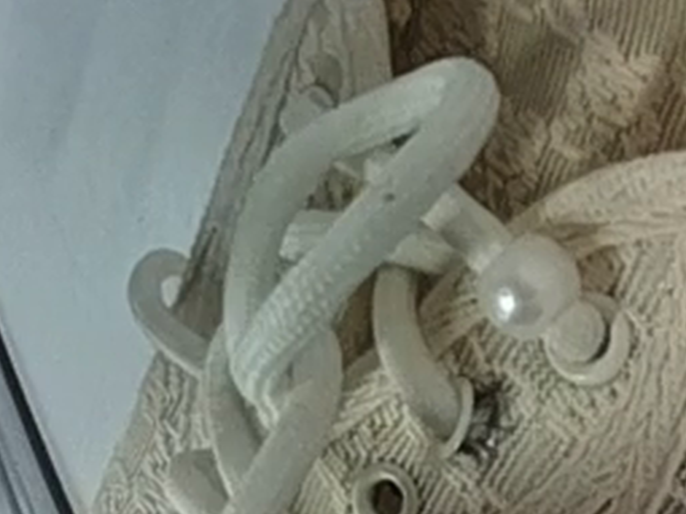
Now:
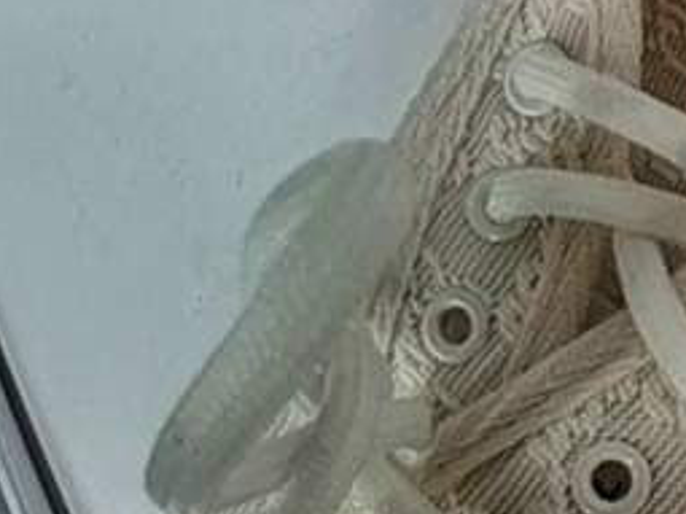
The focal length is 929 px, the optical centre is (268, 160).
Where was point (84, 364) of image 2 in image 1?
[89, 402]
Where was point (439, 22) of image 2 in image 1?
hidden
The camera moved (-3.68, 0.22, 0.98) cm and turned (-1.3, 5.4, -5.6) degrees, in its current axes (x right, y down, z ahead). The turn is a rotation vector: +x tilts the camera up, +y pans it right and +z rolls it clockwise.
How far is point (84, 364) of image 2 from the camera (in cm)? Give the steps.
Same point in image 1: (89, 402)
Lens distortion: too large to triangulate
Depth by eye: about 28.0 cm
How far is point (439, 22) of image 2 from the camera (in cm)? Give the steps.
Same point in image 1: hidden, so can't triangulate
Depth by eye: about 18.1 cm
